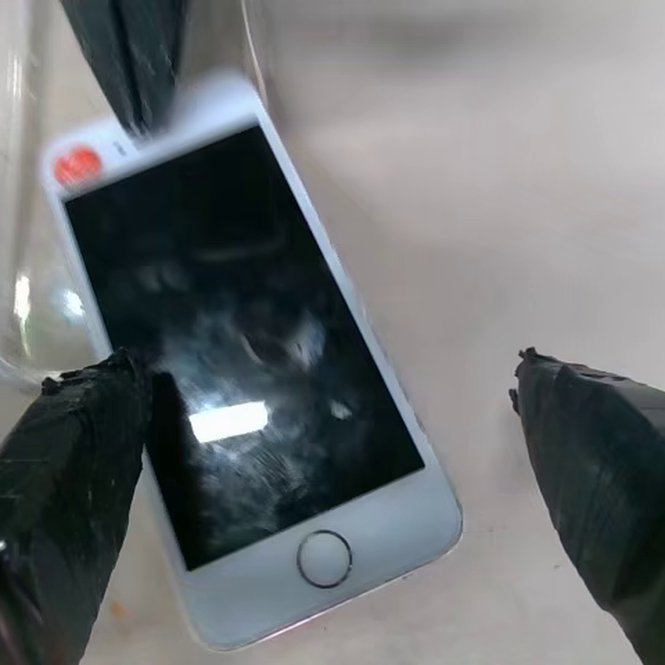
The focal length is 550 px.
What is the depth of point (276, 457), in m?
0.097
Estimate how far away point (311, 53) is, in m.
0.154
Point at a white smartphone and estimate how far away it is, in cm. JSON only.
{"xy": [302, 492], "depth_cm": 9.6}
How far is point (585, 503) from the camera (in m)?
0.077
